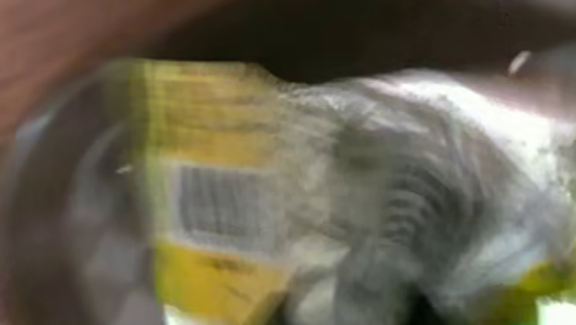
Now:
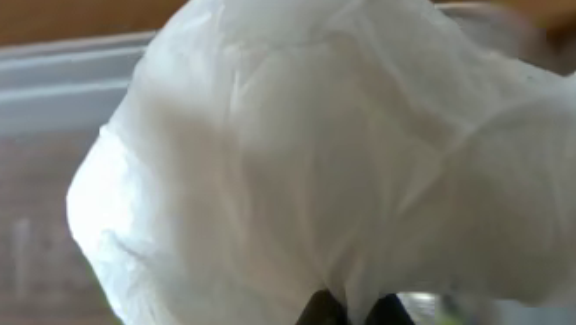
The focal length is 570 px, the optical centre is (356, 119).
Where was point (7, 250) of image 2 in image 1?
out of view
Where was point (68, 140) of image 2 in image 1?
out of view
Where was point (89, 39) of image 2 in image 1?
out of view
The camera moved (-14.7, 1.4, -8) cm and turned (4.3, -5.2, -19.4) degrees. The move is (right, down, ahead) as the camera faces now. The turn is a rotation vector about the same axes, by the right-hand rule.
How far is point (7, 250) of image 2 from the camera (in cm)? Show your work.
In image 1: out of view, so can't triangulate
Depth by eye ≈ 25.8 cm
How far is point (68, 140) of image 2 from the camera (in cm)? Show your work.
In image 1: out of view, so can't triangulate
Depth by eye ≈ 26.0 cm
